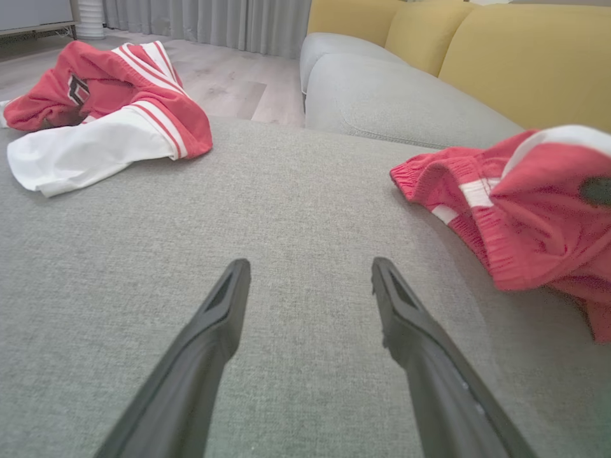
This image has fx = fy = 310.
> What is the distance between the camera and the surface at (x=490, y=60)?
Close to 112.0 cm.
> What is the distance between the camera and the surface at (x=498, y=373)?
Close to 16.4 cm.
> What is the distance between the camera and the surface at (x=159, y=79)?
Close to 29.2 cm.
> What is the distance between the camera and the surface at (x=572, y=253)?
Close to 15.6 cm.
> What is the distance between the camera and the surface at (x=386, y=83)?
Close to 88.8 cm.
> What is the distance between the camera and the surface at (x=339, y=316)?
Close to 17.6 cm.
